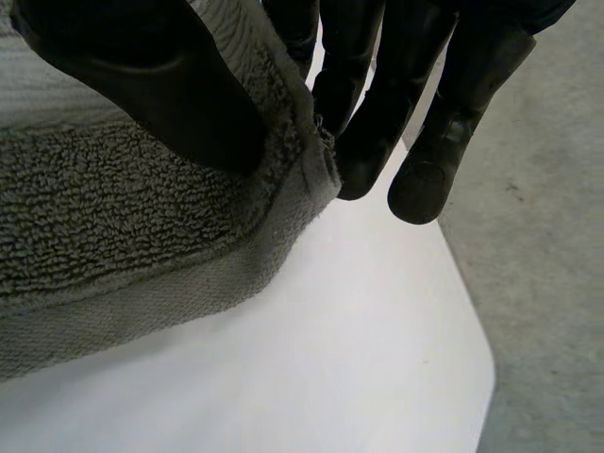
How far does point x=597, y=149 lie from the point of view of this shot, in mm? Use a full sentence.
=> The estimated depth of point x=597, y=149 from the camera is 448 mm.
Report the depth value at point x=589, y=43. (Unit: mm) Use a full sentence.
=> From the lens, point x=589, y=43 is about 433 mm away.
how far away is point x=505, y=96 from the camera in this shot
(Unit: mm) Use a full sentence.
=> As far as I can tell, point x=505, y=96 is 496 mm from the camera.
